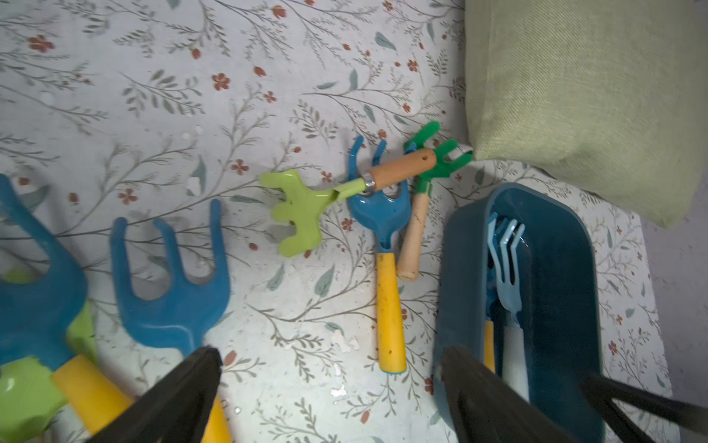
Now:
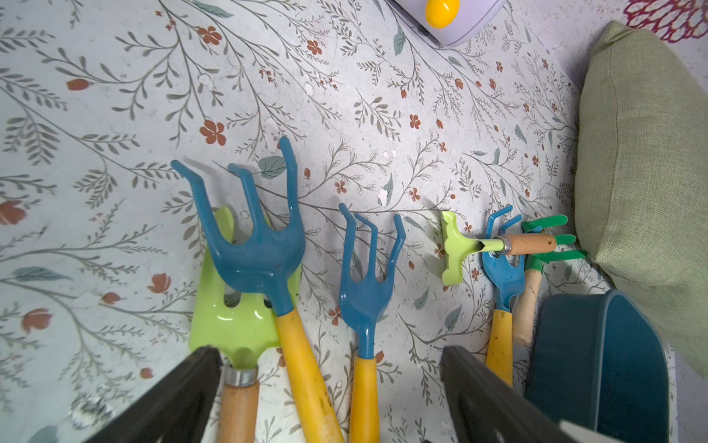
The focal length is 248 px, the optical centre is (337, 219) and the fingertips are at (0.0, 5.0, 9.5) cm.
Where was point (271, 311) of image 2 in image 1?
[48, 369]
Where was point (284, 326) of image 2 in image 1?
[60, 379]
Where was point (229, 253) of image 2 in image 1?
out of view
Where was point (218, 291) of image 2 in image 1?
out of view
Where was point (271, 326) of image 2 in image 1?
[50, 385]
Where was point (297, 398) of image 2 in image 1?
out of view
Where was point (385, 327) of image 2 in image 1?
[231, 325]
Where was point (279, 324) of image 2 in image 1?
[56, 380]
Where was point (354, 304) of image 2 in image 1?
[149, 324]
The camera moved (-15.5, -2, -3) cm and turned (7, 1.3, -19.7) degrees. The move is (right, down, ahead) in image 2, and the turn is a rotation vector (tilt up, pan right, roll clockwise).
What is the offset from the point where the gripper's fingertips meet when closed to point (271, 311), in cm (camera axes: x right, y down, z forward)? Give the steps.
In image 1: (48, 369)
Lens distortion: small
With the camera's turn undone = (48, 369) rotated by (-7, -1.3, 19.7) degrees = (-26, 297)
Disparity in x = -26 - 271 = -297 px
Pixels from centre = -26 - 337 = -363 px
Depth = (focal length * move right - pixels from centre * move ahead) / disparity = (248 * (-15.5) - (-363) * (-3)) / (-297) = (-3844 - 1089) / (-297) = -4933 / (-297) = 16.6 cm
Right of the camera: about -4.3 cm
Down from the camera: about 5.8 cm
Offset = (right, down, depth) - fingertips = (-4.3, 5.8, 16.6) - (0.0, 5.0, 9.5) = (-4.3, 0.8, 7.1) cm
Would closing now pinch that exact spot? no
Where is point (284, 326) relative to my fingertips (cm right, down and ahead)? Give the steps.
In image 1: (60, 379)
Lens distortion: small
With the camera's turn undone = (60, 379) rotated by (-7, -1.3, 19.7) degrees = (-20, 312)
Disparity in x = -20 - 284 = -304 px
Pixels from centre = -20 - 337 = -357 px
Depth = (focal length * move right - pixels from centre * move ahead) / disparity = (248 * (-15.5) - (-357) * (-3)) / (-304) = (-3844 - 1071) / (-304) = -4915 / (-304) = 16.2 cm
Right of the camera: about -3.4 cm
Down from the camera: about 6.5 cm
Offset = (right, down, depth) - fingertips = (-3.4, 6.5, 16.2) - (0.0, 5.0, 9.5) = (-3.4, 1.5, 6.7) cm
Would closing now pinch that exact spot? no
